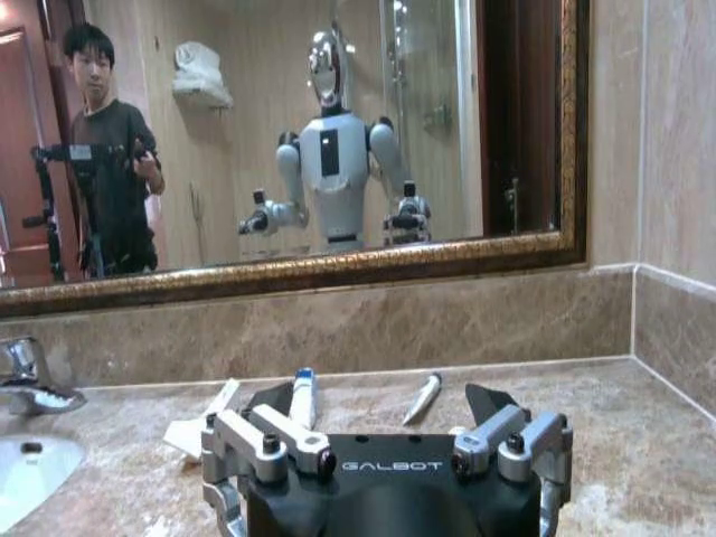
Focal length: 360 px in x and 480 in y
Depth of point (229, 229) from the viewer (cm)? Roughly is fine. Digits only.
270
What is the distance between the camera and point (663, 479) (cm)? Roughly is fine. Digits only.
40
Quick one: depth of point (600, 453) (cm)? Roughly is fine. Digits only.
44
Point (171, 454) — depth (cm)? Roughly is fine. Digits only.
54
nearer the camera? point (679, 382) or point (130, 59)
point (679, 382)
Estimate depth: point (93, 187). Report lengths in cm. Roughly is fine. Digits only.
154
